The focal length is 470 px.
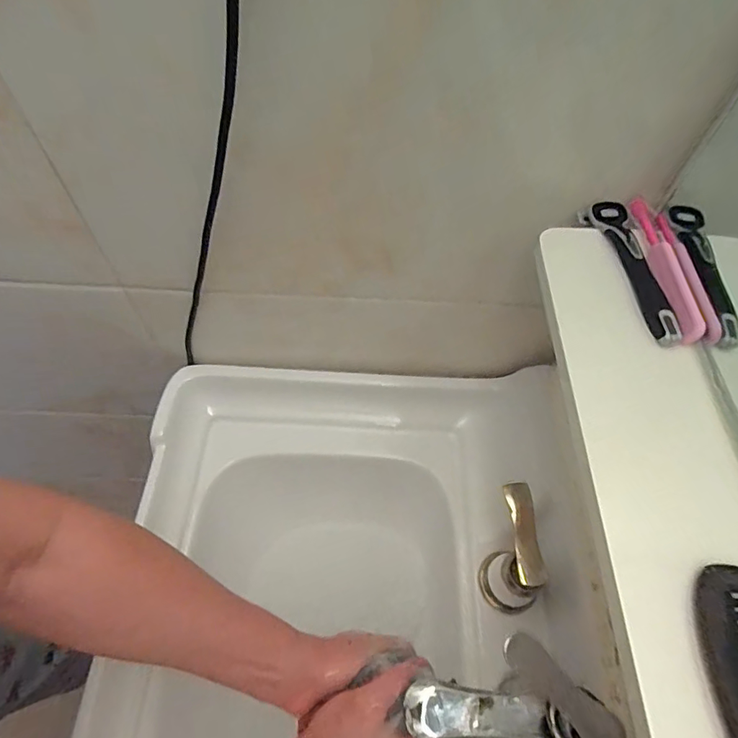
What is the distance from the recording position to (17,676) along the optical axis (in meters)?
0.58

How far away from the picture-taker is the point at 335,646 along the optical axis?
40.6 centimetres

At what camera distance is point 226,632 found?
355 mm

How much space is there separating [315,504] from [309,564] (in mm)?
80

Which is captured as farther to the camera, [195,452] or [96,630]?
[195,452]

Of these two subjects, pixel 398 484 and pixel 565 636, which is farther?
pixel 398 484

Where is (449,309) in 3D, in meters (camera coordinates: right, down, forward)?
(0.087, -0.064, 0.505)

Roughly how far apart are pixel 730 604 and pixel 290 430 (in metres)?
0.47

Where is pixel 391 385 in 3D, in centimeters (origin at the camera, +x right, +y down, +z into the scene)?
(2.8, 2.1, 60.8)

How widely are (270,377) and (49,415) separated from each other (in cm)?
40.0

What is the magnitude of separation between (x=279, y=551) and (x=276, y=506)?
61mm

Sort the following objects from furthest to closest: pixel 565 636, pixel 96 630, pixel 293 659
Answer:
pixel 565 636, pixel 293 659, pixel 96 630

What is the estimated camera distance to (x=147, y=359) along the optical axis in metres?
0.60

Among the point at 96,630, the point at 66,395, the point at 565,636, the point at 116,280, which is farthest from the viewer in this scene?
the point at 66,395

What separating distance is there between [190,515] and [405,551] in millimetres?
278

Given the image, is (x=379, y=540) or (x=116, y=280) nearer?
(x=116, y=280)

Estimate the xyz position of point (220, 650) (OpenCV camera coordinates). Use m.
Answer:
(-0.112, 0.211, 0.354)

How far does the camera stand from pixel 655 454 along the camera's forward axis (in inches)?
10.68

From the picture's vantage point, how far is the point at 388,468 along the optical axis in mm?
599

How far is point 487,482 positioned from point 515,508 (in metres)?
0.11

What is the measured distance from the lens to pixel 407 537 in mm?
607

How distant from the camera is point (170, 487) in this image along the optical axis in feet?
1.96

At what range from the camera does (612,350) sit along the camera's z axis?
0.31 metres
